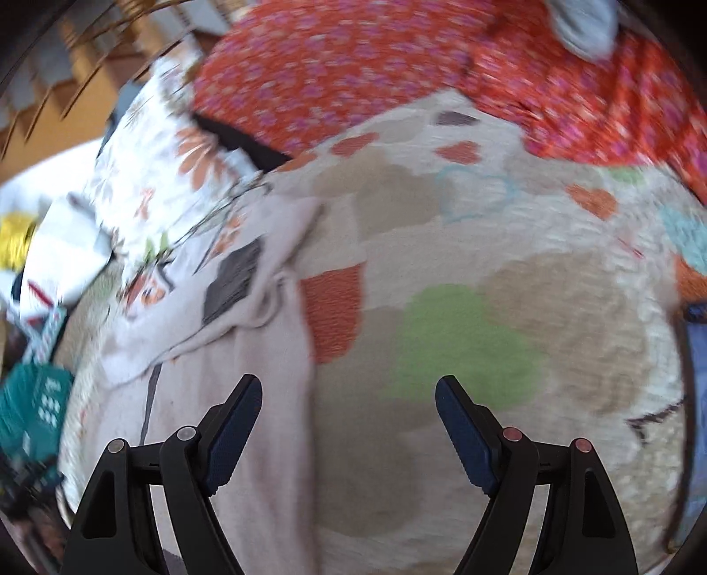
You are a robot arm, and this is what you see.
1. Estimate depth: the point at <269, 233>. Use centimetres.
about 27.6 cm
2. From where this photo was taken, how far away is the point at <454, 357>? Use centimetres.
about 14.8 cm
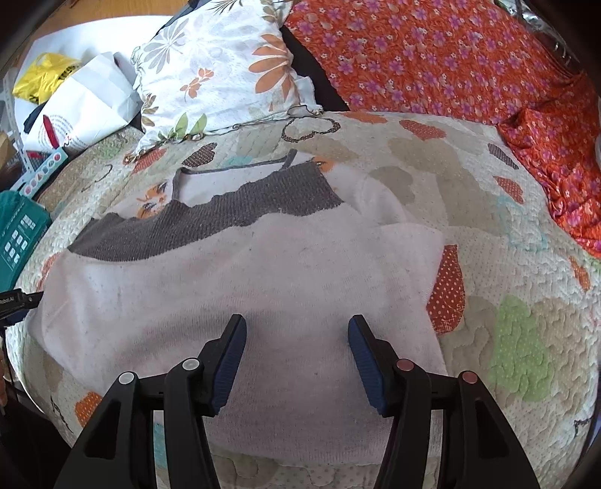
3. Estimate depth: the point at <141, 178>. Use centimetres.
about 34.6 cm
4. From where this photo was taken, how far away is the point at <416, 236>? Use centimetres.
about 15.3 cm
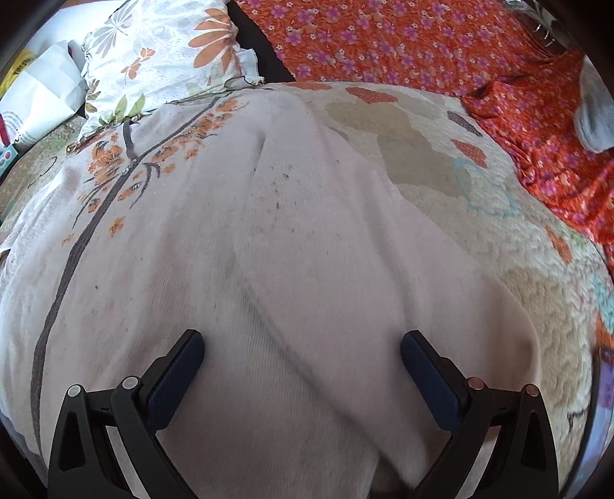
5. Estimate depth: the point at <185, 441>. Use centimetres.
about 7.2 cm
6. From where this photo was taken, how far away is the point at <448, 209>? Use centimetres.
about 16.9 cm
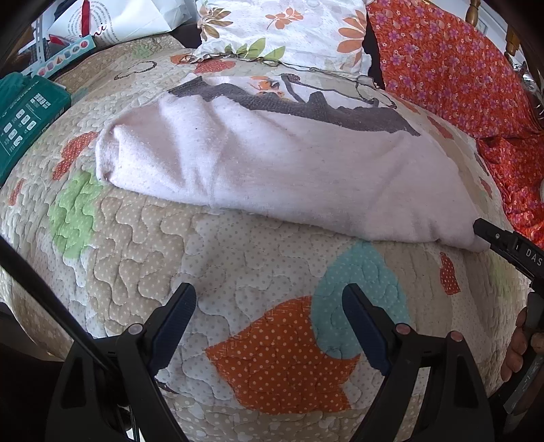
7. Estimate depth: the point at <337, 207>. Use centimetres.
about 13.3 cm
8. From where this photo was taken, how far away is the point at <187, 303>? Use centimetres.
about 9.9 cm
